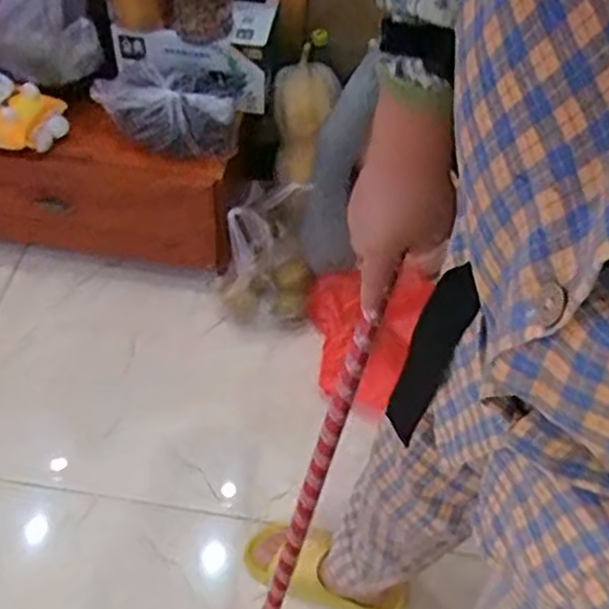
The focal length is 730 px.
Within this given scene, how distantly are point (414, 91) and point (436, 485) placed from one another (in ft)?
1.214

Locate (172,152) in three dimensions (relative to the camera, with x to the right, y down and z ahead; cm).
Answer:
(-22.7, -26.1, 124.4)

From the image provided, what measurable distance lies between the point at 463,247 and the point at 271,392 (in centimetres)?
91.5

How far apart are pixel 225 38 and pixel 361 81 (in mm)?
265

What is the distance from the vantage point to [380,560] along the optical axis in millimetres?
888

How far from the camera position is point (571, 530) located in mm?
368

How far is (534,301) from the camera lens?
270 mm

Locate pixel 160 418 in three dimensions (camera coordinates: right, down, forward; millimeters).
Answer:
(-258, 204, 1284)

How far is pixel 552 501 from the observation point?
37.9cm

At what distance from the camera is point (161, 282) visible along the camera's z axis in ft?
4.774

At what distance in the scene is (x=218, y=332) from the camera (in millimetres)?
1390

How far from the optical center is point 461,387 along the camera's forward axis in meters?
0.450

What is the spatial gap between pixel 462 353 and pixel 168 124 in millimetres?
923

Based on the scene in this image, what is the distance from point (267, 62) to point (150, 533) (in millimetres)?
854

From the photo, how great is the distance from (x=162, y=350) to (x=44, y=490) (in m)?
0.326

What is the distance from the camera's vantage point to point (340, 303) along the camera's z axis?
1354 millimetres

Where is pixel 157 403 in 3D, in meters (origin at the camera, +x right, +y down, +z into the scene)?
(-0.267, 0.179, 1.302)

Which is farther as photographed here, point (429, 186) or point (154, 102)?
point (154, 102)

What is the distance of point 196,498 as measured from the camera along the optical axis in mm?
1200

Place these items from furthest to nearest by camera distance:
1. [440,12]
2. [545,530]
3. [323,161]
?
[323,161]
[440,12]
[545,530]

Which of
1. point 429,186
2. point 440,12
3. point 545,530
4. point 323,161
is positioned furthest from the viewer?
point 323,161

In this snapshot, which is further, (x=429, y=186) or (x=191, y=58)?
(x=191, y=58)

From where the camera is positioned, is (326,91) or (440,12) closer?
(440,12)
